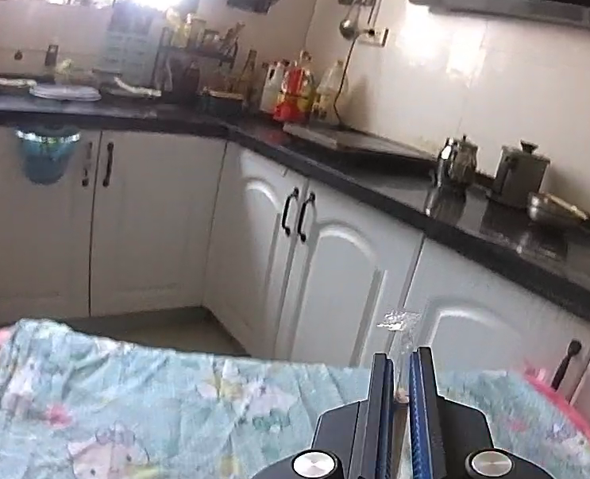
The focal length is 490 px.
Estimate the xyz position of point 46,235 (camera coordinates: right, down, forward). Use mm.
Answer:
(-722, -16, 1283)

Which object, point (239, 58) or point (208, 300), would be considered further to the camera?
point (239, 58)

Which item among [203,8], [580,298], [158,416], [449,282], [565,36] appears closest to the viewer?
[158,416]

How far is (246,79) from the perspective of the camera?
1933 mm

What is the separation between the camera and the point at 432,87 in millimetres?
1558

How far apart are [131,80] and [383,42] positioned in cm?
97.3

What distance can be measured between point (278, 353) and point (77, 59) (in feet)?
4.205

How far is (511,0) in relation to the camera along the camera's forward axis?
47.30 inches

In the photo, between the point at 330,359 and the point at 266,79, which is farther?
the point at 266,79

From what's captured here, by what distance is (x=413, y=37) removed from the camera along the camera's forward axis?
1626 mm

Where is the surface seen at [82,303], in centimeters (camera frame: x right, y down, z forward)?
(-67.6, 18.9, 143.1)

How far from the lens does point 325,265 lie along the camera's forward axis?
1164 mm

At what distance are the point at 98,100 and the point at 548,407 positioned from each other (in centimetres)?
142.1

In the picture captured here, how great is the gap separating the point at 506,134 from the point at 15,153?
138.9 centimetres

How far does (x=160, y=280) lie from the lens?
1.576 meters

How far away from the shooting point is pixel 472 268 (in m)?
0.820

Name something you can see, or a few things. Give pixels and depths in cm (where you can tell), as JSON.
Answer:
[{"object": "light blue cartoon-print cloth", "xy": [101, 431], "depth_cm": 43.7}, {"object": "plastic-wrapped wooden utensil", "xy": [398, 333]}, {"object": "black counter", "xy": [553, 242]}]

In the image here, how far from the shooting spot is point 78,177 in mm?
1283
